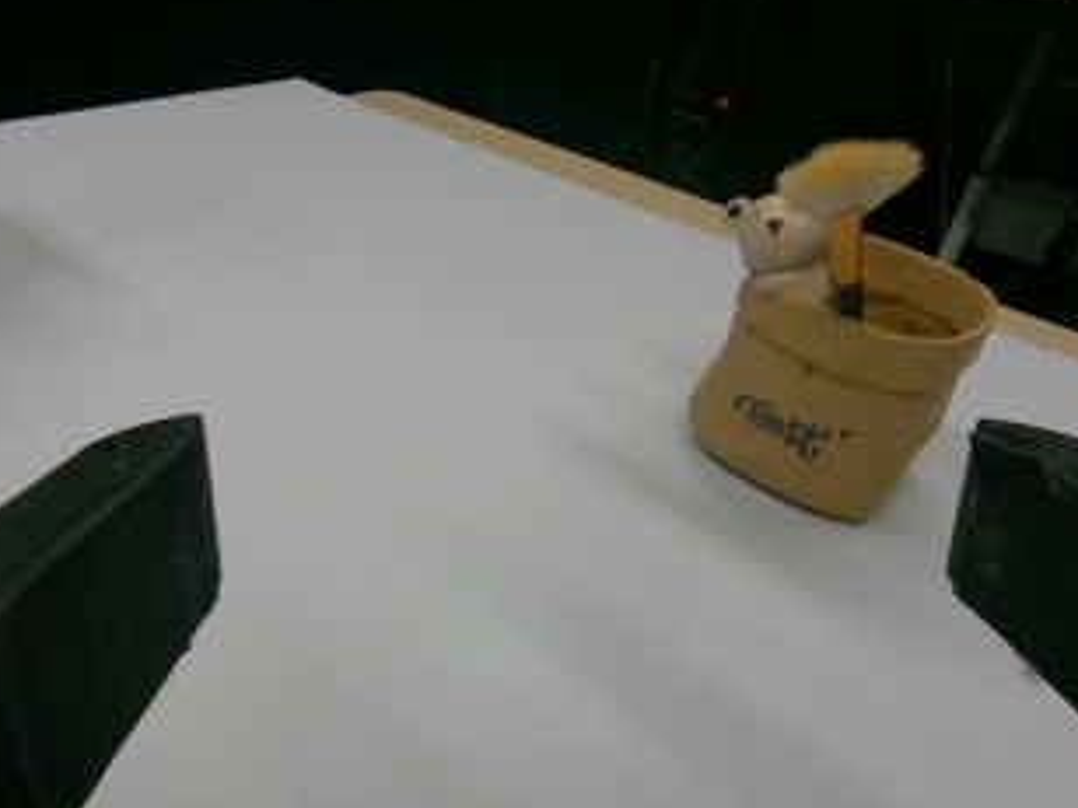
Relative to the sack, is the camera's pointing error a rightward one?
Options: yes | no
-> no
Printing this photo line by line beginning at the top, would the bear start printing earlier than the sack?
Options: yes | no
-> yes
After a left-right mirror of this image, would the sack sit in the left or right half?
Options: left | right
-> left
